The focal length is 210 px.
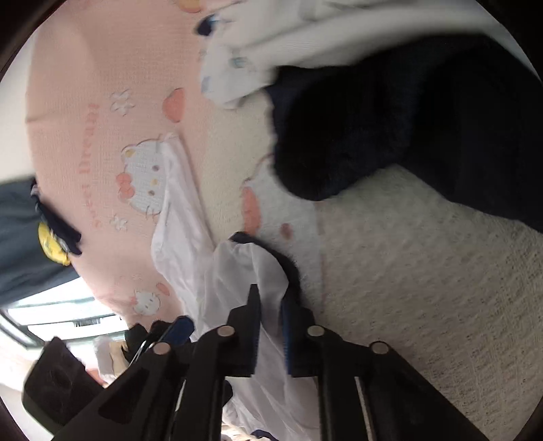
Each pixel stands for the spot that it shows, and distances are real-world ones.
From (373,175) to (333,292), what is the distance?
6.5 centimetres

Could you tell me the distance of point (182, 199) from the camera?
301 millimetres

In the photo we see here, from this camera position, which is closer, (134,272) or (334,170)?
(334,170)

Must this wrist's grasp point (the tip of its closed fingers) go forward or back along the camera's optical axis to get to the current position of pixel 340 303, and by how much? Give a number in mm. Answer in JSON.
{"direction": "back", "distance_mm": 24}

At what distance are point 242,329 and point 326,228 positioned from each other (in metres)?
0.065

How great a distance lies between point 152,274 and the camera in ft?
2.065

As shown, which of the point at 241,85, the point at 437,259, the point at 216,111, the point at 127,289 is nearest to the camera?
the point at 437,259

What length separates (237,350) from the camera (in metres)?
0.070

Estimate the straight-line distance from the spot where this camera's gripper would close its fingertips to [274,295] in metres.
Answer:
0.013

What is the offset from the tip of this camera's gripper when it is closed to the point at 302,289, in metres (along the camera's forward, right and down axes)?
(0.001, 0.020, 0.000)

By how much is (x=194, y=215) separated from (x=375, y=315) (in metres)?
0.238

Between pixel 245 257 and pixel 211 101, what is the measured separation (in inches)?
7.67

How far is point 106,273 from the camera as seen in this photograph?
22.55 inches

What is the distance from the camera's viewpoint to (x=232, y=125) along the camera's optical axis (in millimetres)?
174

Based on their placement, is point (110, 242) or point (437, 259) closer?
point (437, 259)

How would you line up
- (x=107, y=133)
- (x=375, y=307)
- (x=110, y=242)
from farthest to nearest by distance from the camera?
(x=110, y=242), (x=107, y=133), (x=375, y=307)

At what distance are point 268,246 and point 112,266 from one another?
26.92 inches

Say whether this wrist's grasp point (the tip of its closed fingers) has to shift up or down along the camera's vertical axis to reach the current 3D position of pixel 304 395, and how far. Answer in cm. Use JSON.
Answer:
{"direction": "down", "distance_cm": 6.6}

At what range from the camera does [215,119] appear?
0.203 metres

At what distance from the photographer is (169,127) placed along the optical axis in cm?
34.1

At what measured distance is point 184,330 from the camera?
0.150m

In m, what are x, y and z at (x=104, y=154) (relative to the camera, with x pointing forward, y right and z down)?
(0.326, -0.367, -0.174)

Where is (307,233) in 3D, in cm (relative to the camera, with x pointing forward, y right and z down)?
(11.9, 2.2, 0.0)

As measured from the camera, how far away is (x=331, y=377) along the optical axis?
0.052 meters

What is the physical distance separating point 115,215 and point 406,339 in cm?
59.9

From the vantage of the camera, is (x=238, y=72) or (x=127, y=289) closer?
(x=238, y=72)

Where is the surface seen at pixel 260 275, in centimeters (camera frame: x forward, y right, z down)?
(11.8, -0.6, 2.4)
